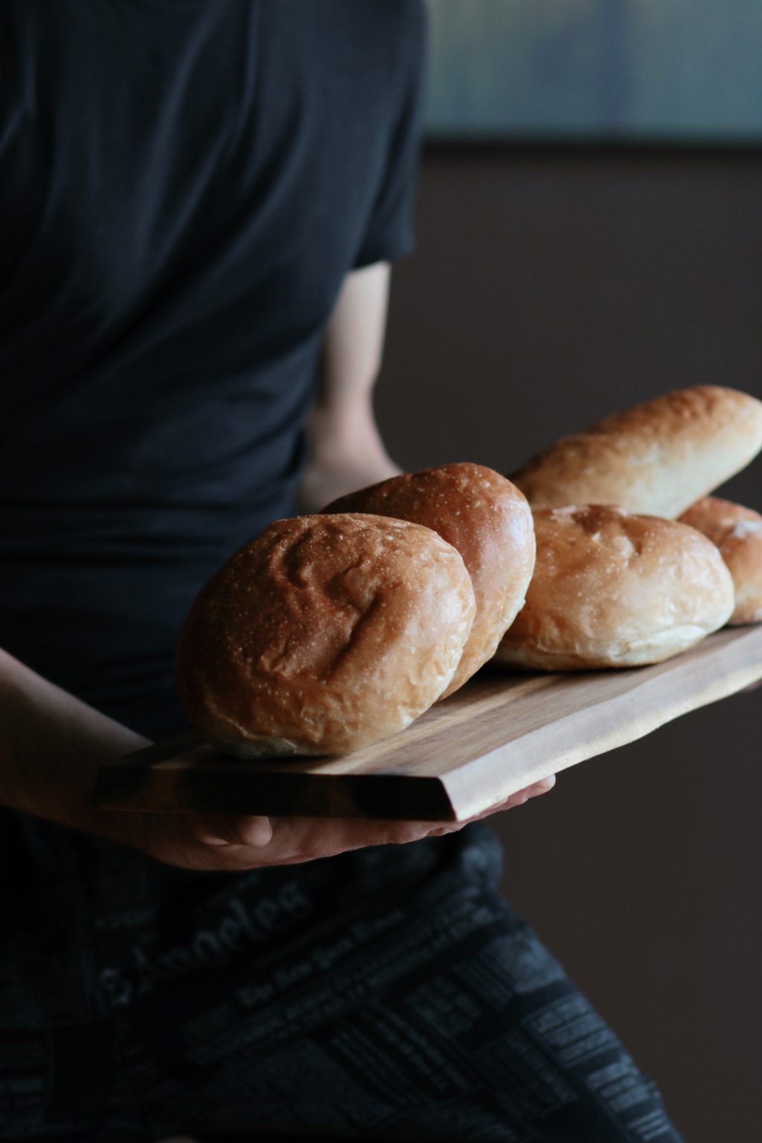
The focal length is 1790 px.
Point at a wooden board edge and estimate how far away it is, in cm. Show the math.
Pixel: (272, 793)
Edge pixels: (97, 786), (450, 804)
Span in the image = √((450 − 97)² + (804 − 786)²) = 353 px
Real span ≈ 16.5 cm
Depth = focal length × real span ÷ span in the image = 1790 × 16.5 ÷ 353 = 83.7 cm
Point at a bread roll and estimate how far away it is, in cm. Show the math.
Pixel: (322, 637)
Edge pixels: (183, 701), (466, 573)
Span in the image = √((466 − 183)² + (701 − 573)²) = 311 px
Real span ≈ 14.9 cm
Depth = focal length × real span ÷ span in the image = 1790 × 14.9 ÷ 311 = 85.8 cm
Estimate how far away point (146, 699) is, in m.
1.28
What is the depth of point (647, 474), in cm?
112.8
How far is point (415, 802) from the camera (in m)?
0.81
